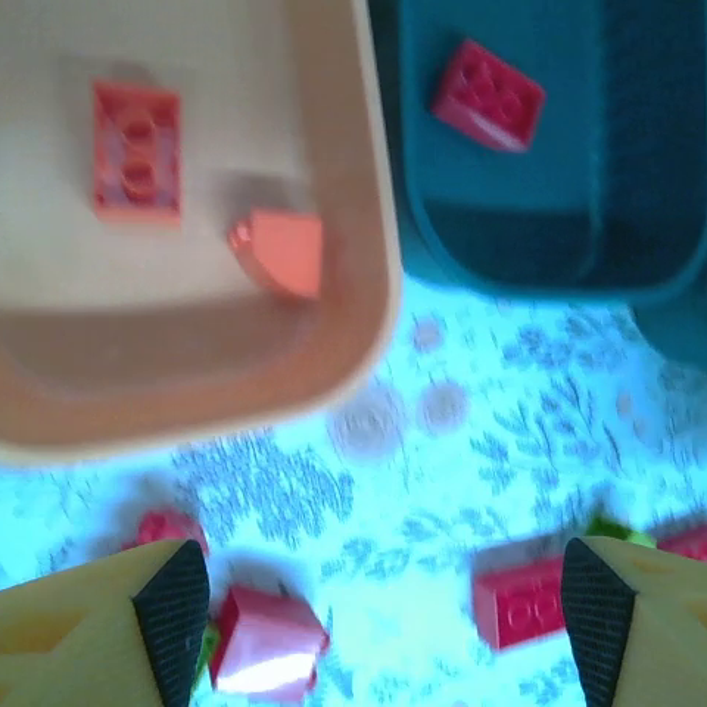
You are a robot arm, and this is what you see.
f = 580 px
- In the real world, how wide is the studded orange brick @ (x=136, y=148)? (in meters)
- approx. 0.031m
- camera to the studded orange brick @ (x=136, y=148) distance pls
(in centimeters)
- approx. 21.7cm
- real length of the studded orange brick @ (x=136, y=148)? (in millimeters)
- approx. 50mm
